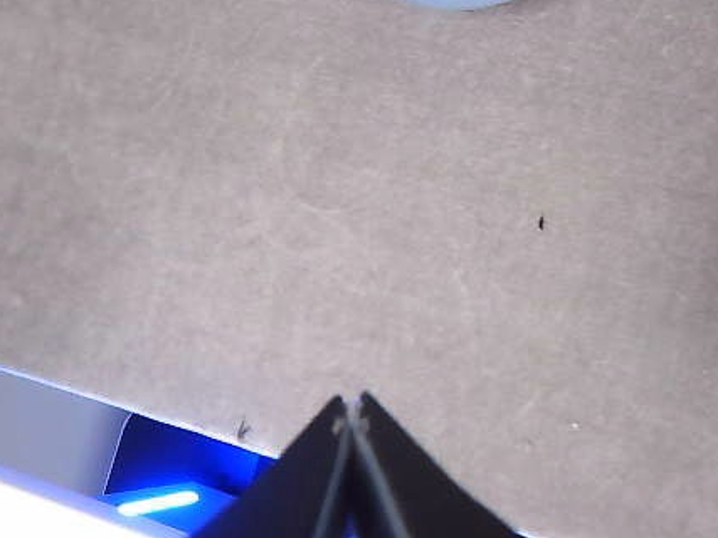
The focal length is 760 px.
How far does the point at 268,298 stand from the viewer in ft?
1.159

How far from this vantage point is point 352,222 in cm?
34.8

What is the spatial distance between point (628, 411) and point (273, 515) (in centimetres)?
25.8

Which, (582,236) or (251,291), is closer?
(582,236)

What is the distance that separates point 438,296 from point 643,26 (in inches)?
5.73

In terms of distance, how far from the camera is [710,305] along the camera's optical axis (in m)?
0.311

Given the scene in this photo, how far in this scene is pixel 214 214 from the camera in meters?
0.363

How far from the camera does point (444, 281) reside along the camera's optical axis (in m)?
0.336

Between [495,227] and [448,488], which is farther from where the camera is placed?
[495,227]

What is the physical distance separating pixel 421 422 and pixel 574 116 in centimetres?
14.9

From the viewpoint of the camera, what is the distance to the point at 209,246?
36.2cm

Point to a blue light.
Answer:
[163, 498]

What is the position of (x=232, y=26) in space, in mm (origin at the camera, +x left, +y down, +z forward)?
(61, -119, 370)

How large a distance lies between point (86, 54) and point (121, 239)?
9.8 cm

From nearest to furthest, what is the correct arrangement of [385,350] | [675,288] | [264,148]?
[675,288] < [385,350] < [264,148]

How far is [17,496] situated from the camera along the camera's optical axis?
0.377 m

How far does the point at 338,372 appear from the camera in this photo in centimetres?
34.3

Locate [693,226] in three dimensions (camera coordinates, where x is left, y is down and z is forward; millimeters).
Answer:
(-138, -18, 316)
